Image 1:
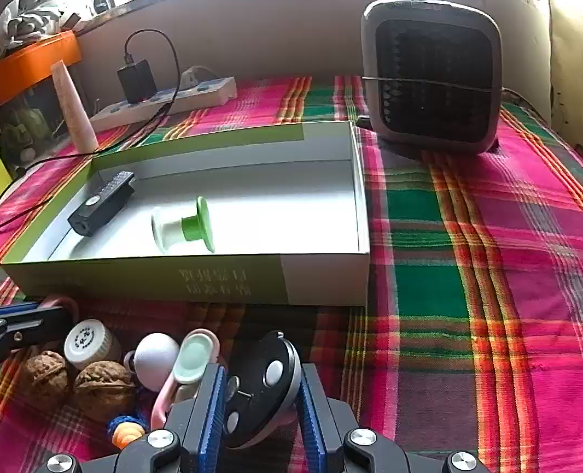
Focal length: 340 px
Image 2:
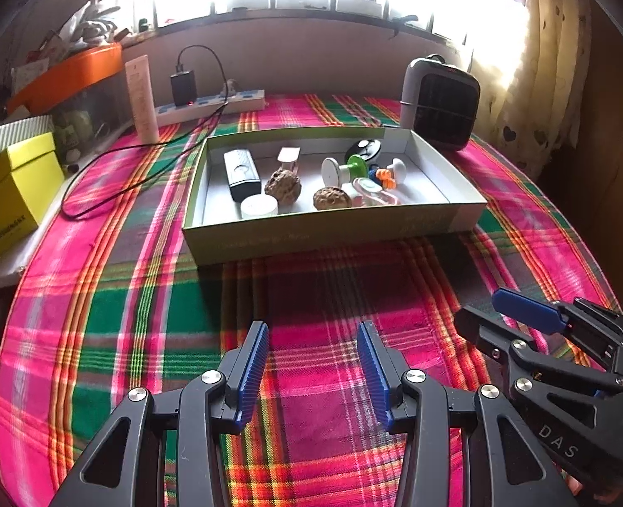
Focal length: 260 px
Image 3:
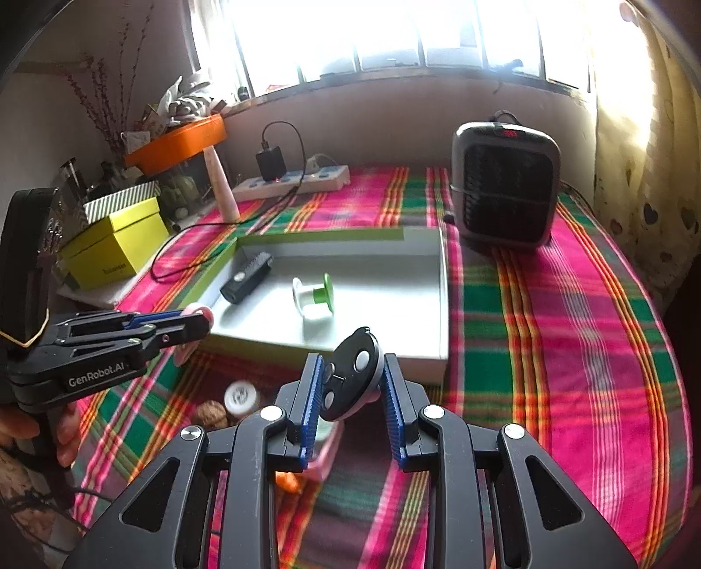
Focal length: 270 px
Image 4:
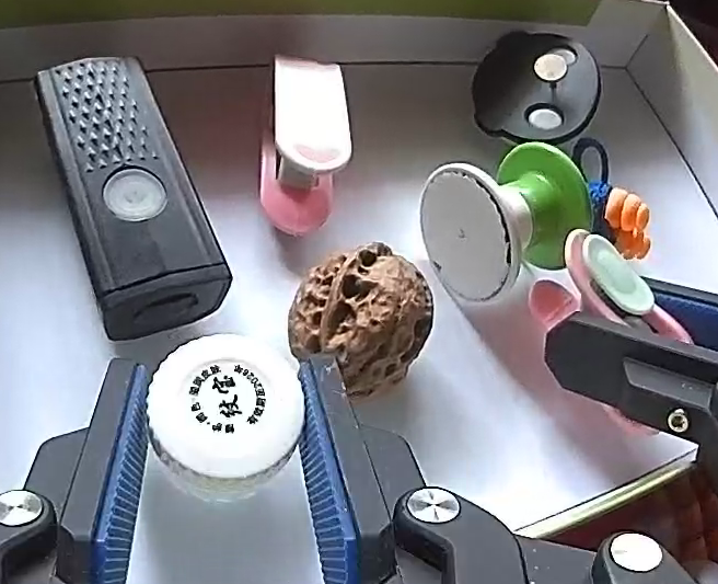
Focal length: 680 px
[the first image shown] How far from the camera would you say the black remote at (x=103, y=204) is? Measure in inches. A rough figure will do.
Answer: ~9 in
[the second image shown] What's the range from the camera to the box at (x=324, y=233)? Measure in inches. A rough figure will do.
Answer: ~7 in
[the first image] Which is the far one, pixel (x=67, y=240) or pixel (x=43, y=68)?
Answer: pixel (x=43, y=68)
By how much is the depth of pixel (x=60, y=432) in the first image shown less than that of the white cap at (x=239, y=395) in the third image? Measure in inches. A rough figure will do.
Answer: 2 in
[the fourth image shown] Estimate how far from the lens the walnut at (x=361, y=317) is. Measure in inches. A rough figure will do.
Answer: ~5 in
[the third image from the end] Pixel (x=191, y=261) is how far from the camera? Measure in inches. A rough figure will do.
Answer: ~7 in
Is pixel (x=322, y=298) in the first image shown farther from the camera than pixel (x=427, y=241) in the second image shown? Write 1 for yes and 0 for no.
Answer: 0
